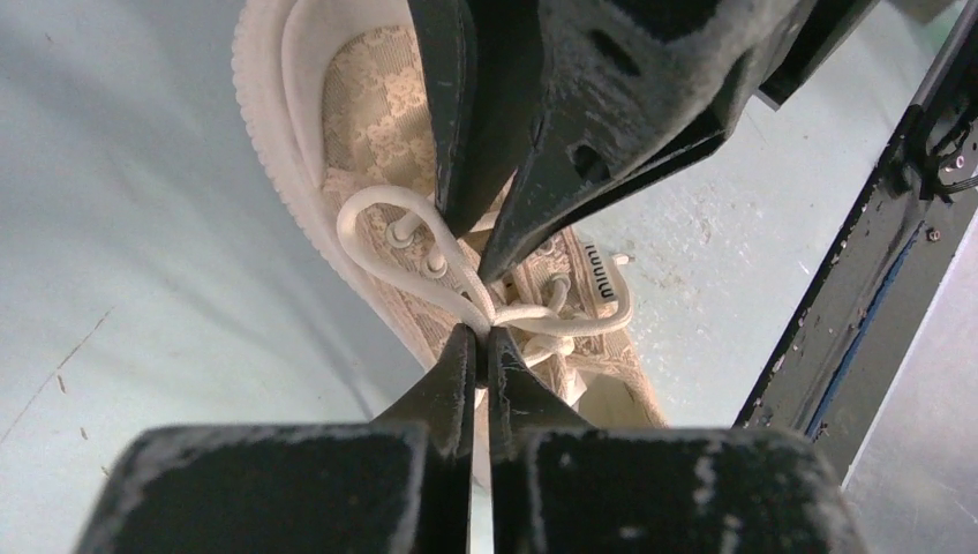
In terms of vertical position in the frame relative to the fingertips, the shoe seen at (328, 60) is further up.
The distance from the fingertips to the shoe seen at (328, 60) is 9.8 cm.
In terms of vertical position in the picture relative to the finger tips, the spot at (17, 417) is further down.
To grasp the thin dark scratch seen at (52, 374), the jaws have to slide left.
